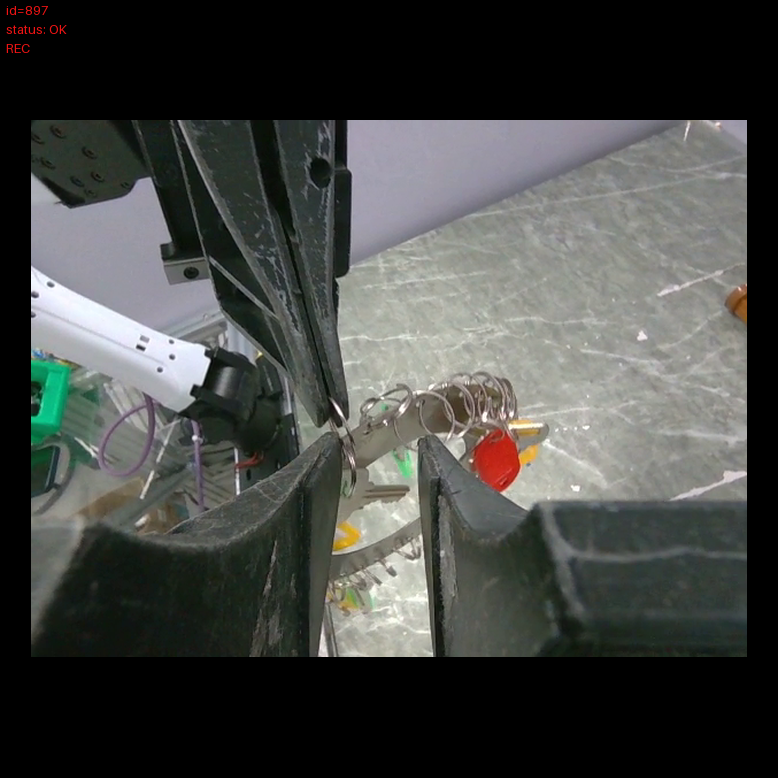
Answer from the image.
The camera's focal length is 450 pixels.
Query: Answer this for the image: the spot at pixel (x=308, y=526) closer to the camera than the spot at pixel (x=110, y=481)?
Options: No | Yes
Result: Yes
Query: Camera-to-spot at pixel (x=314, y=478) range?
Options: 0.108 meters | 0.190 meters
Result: 0.108 meters
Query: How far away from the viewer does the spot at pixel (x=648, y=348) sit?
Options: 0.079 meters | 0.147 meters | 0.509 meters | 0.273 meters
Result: 0.509 meters
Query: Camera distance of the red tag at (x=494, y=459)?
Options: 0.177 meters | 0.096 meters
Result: 0.177 meters
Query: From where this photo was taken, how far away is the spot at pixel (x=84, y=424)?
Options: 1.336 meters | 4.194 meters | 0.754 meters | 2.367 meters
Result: 0.754 meters
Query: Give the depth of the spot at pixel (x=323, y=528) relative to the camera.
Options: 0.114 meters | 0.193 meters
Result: 0.114 meters
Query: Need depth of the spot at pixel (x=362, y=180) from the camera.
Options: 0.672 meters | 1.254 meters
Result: 0.672 meters
